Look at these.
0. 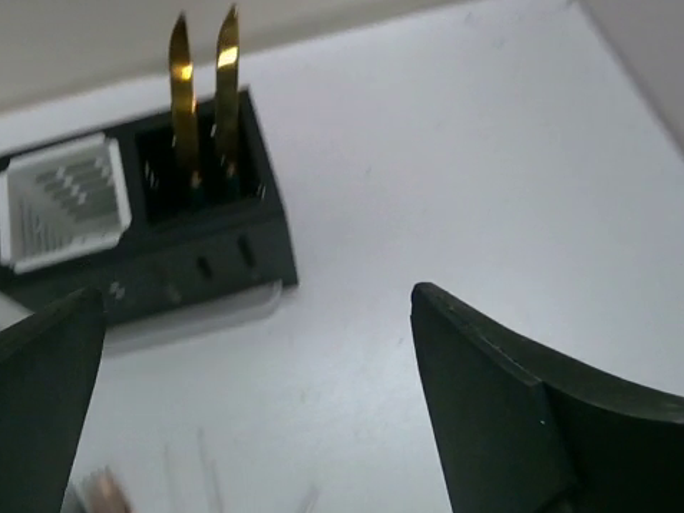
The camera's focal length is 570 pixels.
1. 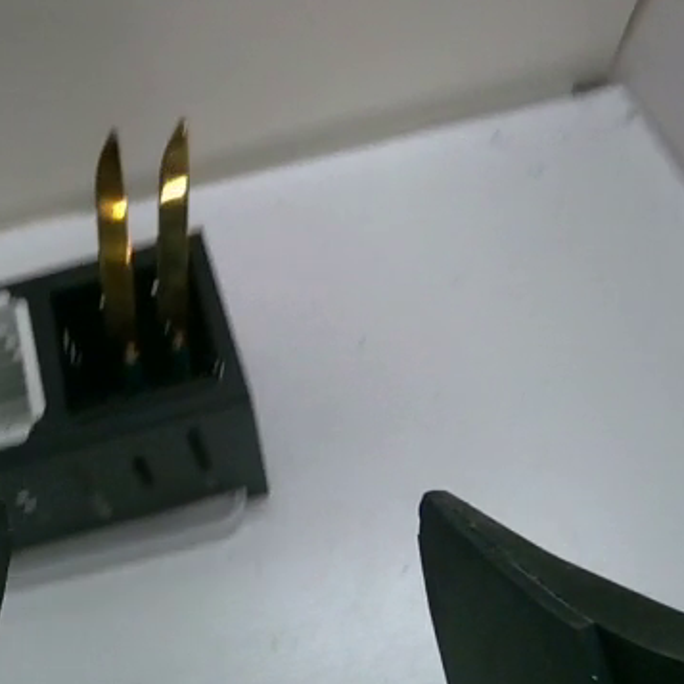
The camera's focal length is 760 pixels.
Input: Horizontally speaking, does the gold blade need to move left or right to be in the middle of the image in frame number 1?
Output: right
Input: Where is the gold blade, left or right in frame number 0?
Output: left
